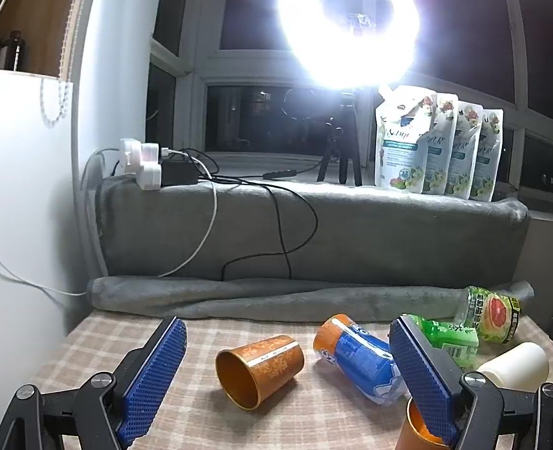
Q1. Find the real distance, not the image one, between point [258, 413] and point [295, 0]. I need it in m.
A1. 0.627 meters.

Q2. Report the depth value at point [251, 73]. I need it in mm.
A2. 1075 millimeters.

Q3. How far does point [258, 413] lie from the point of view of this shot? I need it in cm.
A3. 27.3 centimeters.

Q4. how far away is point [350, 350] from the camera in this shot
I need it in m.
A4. 0.308 meters.

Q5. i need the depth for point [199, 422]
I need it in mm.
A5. 251 millimeters.

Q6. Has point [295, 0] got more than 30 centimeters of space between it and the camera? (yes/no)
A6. Yes.

